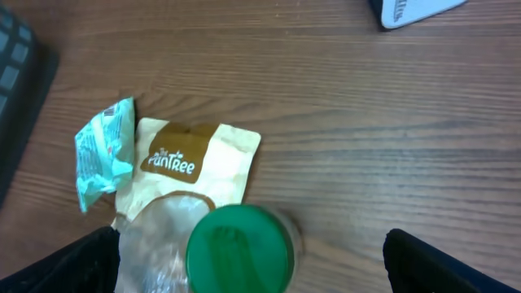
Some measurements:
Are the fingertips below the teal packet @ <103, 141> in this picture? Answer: Yes.
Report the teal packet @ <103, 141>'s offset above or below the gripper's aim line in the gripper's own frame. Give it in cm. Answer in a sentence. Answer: The gripper's vertical error to the teal packet @ <103, 141>, expressed in its own frame, is 4 centimeters down.
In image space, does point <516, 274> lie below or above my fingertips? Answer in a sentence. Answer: In the image, point <516, 274> is below the fingertips.
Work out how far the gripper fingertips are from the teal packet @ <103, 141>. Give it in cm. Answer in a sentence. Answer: Right now, the teal packet @ <103, 141> is 23 centimeters from the gripper tips.
